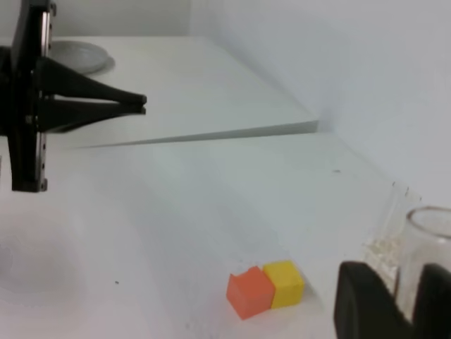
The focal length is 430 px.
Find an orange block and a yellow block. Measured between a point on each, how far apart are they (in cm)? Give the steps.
Orange block: pixel (251, 291), depth: about 45.5 cm
Yellow block: pixel (282, 273), depth: about 48.1 cm
Difference across the image: about 4.0 cm
Depth difference = 48.1 - 45.5 = 2.6 cm
Straight-line distance = sqrt(difference across the image^2 + depth difference^2) = sqrt(4.0^2 + 2.6^2) = 4.8 cm
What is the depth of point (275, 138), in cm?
77.9
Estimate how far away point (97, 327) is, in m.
0.437
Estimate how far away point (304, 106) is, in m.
0.908
